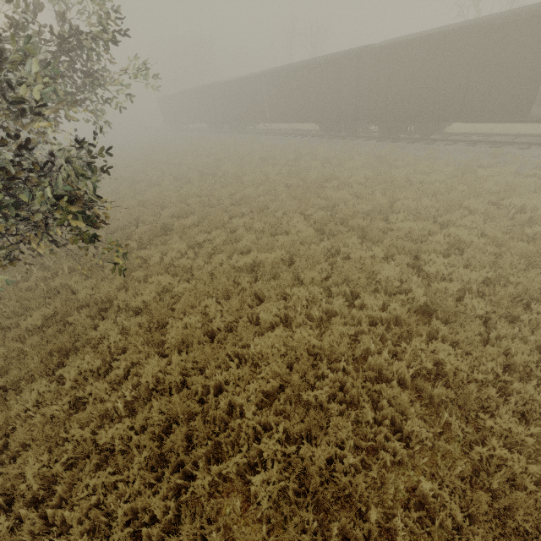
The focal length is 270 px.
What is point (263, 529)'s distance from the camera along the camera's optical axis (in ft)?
10.9

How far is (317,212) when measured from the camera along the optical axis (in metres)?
9.88

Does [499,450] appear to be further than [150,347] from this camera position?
No

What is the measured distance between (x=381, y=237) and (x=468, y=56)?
34.7 ft

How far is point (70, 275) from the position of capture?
29.5 feet

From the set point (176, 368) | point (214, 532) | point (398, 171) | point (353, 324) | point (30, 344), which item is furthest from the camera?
point (398, 171)

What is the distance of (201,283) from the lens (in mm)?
7602

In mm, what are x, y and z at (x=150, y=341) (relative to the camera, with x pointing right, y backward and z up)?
(-2511, -5680, -1500)

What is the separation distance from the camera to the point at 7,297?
8383 millimetres

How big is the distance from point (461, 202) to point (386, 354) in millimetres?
7015

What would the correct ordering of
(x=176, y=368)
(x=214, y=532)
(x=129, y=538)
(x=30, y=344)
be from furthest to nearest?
(x=30, y=344)
(x=176, y=368)
(x=129, y=538)
(x=214, y=532)

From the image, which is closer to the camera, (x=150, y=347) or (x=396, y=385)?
(x=396, y=385)

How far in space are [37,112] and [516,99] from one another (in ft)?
53.2

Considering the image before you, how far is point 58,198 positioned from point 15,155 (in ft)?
2.69

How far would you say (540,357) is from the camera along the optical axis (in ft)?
15.4

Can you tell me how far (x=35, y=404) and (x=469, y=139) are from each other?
19.3 meters

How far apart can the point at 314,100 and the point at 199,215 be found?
44.0 ft

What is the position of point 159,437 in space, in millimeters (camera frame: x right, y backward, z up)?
(-1854, -4512, -2785)

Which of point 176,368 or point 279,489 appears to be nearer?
point 279,489

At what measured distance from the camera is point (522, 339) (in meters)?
4.93

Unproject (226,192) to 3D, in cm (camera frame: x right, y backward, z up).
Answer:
(-232, -1412, 408)

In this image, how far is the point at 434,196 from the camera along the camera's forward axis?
10.0 meters

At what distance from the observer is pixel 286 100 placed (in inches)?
834
